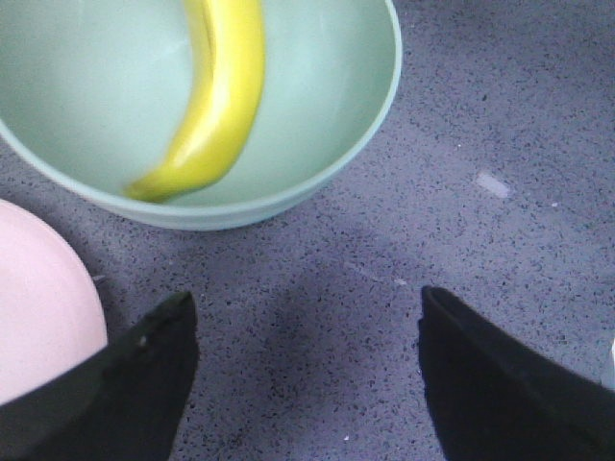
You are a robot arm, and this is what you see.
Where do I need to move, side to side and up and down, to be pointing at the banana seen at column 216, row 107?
left by 4.5 centimetres and up by 3.6 centimetres

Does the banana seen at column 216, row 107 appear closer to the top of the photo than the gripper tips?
yes

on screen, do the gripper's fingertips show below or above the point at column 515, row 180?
below

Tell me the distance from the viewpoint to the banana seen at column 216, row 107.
24.8 centimetres

